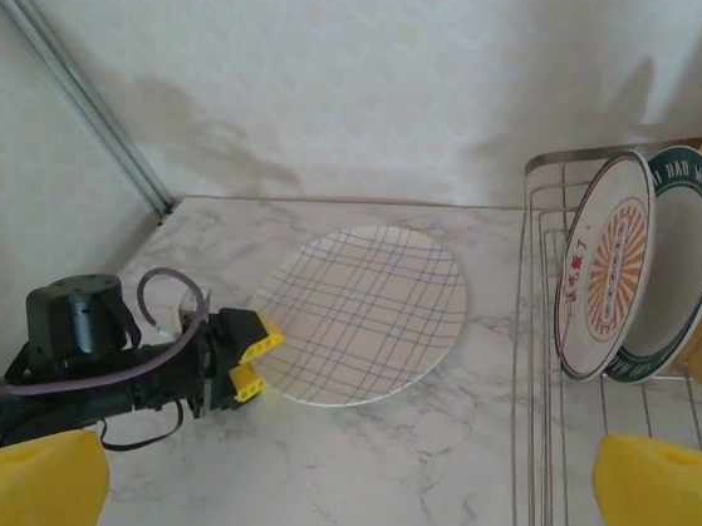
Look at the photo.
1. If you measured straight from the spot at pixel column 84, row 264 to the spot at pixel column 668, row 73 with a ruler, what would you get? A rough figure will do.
32 inches
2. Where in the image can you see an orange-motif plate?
column 604, row 264
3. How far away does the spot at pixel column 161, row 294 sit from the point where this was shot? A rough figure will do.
28 inches
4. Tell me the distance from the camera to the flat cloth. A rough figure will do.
I don't see any flat cloth in this image.
